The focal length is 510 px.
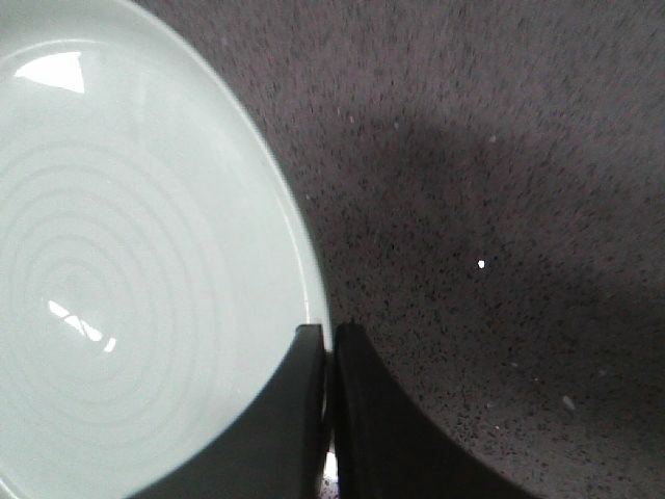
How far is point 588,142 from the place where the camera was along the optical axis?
276 mm

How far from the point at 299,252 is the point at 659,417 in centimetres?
20.6

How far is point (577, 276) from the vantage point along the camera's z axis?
0.26 m

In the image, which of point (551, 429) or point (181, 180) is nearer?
point (181, 180)

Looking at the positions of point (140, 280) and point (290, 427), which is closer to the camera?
point (290, 427)

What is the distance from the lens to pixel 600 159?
272 mm

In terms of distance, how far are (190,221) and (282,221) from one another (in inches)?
1.12

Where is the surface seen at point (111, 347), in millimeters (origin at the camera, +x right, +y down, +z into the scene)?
(-68, 36, 161)

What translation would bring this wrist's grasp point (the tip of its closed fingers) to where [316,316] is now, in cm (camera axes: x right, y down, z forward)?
(-0.4, -0.7, 2.2)

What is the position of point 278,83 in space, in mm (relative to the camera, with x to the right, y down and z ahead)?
(-35, -101, 349)

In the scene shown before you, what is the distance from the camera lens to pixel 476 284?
27.7cm

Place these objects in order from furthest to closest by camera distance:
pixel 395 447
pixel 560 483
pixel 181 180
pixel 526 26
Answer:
pixel 526 26 > pixel 560 483 > pixel 181 180 > pixel 395 447

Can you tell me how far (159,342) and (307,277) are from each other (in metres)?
0.05

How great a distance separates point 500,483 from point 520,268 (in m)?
0.23

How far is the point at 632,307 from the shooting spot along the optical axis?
254 millimetres

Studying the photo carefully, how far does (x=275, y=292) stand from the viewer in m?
0.15

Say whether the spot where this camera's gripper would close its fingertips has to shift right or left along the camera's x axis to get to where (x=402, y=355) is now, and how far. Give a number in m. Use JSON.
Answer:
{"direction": "right", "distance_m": 0.039}

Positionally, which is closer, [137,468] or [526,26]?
[137,468]

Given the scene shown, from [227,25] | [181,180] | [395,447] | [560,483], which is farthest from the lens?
[227,25]

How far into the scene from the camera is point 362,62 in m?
0.33

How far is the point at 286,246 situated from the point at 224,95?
0.04 m

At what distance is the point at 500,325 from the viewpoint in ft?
0.88

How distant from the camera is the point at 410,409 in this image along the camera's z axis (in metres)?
0.08

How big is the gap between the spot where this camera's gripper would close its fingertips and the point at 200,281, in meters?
0.05

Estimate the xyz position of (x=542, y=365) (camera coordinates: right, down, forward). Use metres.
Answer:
(0.107, 0.067, 0.260)

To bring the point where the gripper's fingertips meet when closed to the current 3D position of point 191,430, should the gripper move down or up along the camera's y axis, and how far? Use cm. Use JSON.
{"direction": "down", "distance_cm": 3.0}

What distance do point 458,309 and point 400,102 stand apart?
0.429ft
